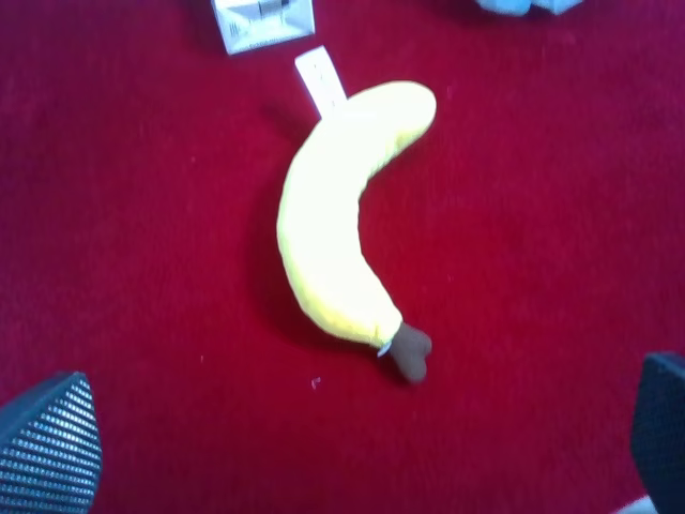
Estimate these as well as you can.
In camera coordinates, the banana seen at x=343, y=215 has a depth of 362 mm.
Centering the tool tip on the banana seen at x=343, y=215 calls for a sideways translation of 2 mm to the left.
